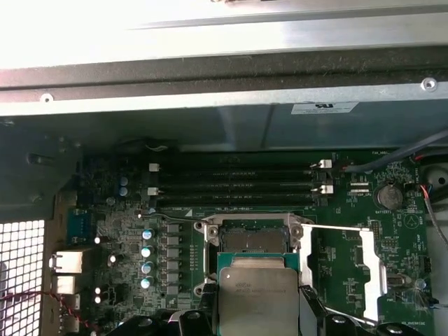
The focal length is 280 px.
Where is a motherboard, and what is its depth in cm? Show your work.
Pixel: (170, 218)
Edges: (67, 237), (426, 243)
Size in pixels = √((426 − 67)² + (243 − 237)²) = 359 px
Real size ≈ 30.4 cm
Depth = focal length × real size ÷ size in pixels = 280 × 30.4 ÷ 359 = 23.7 cm
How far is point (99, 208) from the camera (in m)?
0.252
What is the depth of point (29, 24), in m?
0.294
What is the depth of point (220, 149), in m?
0.240
